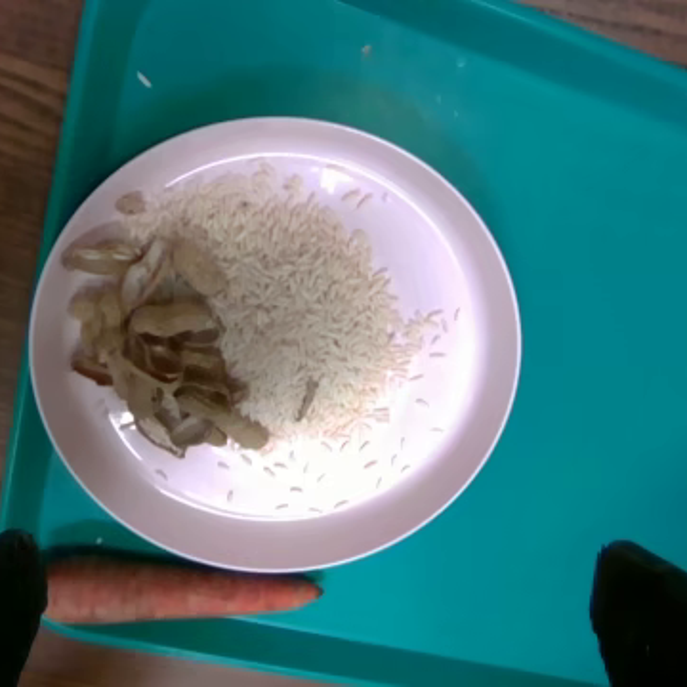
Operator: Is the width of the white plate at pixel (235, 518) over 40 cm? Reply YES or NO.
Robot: NO
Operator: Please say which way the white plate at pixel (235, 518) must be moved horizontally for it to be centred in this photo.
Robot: Right
